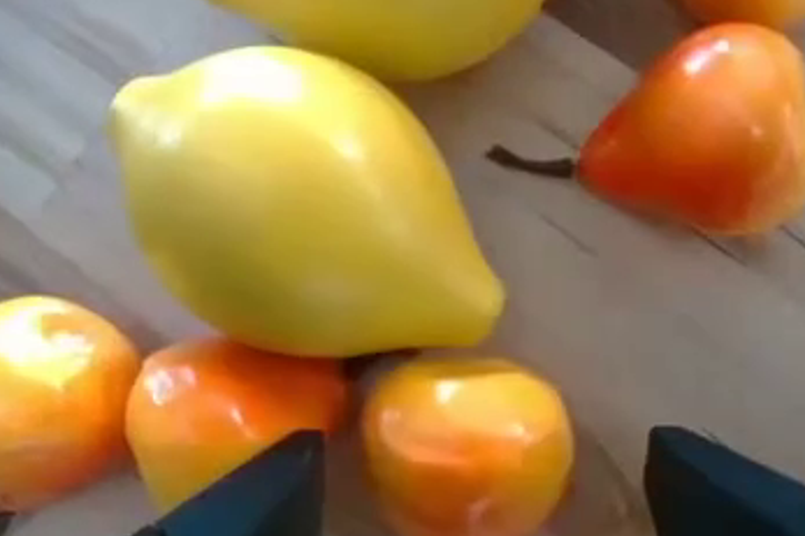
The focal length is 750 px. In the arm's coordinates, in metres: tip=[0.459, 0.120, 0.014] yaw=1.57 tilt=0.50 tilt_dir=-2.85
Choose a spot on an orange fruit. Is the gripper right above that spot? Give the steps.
Orange fruit: pixel (465, 460)
Spot straight below the gripper: (502, 454)
Gap right in the image ~ -0.005 m
Gap up in the image ~ -0.001 m
Image right, in the arm's axes = (cos(yaw), sin(yaw)) = (cos(1.57), sin(1.57)) = (0.001, 1.000)
Image up, in the arm's axes = (-sin(yaw), cos(yaw)) = (-1.000, 0.001)
Move = gap right * image right + gap up * image up = -0.005 * (0.001, 1.000) + (-0.001) * (-1.000, 0.001) = (0.001, -0.005) m
Target = tip + move = (0.459, 0.120) + (0.001, -0.005) = (0.460, 0.115) m
Distance to move = sqrt(0.001**2 + (-0.005)**2) = 0.005 m
Lined up (within 0.02 m)? 0.005 < 0.02, so yes
